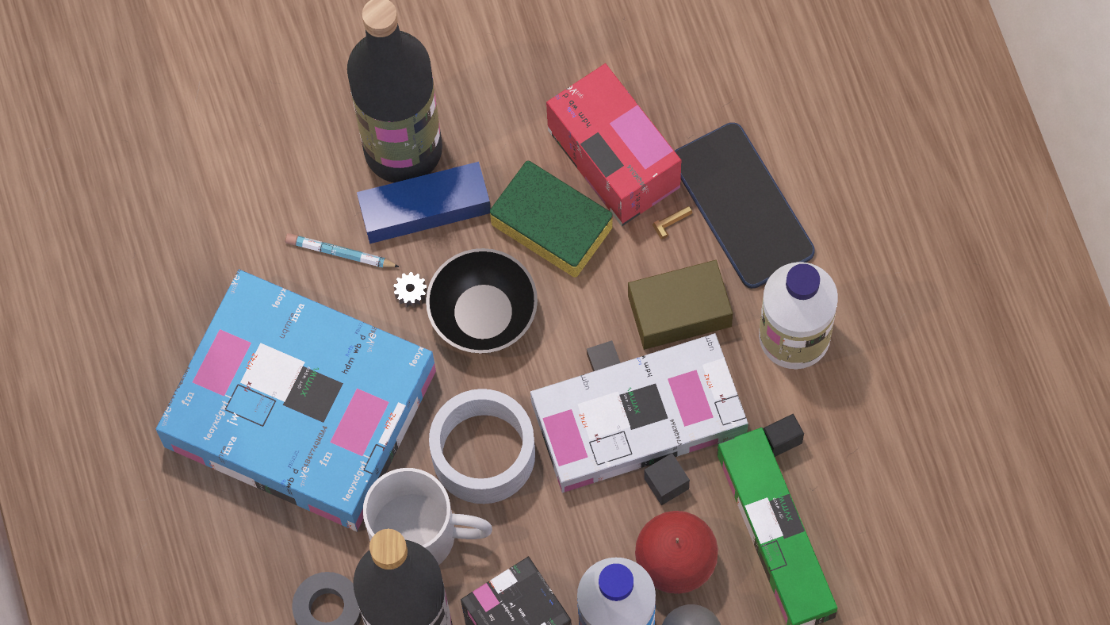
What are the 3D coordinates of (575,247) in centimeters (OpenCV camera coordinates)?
(1.9, -6.1, 290.6)

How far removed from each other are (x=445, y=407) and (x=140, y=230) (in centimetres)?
35.8

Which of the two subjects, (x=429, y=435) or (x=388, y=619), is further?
(x=429, y=435)

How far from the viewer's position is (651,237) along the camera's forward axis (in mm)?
2945

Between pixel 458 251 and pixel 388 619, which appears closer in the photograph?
pixel 388 619

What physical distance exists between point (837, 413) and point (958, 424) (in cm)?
11.2

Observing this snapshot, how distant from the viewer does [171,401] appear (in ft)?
9.316

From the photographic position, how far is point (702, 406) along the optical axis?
2.851 meters

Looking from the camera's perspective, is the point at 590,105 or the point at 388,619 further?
the point at 590,105

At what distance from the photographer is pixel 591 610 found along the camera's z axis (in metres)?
2.692

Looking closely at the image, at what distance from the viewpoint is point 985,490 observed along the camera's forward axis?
9.364 feet

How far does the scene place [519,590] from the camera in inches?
103.00

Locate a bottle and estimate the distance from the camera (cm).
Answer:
(394, 97), 278.7 cm

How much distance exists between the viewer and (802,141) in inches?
117.12

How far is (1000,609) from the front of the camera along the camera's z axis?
281.6 cm

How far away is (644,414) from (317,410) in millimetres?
300

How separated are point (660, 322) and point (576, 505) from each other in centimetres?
18.7

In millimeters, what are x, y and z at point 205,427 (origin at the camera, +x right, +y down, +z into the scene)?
(-319, 105, 2831)
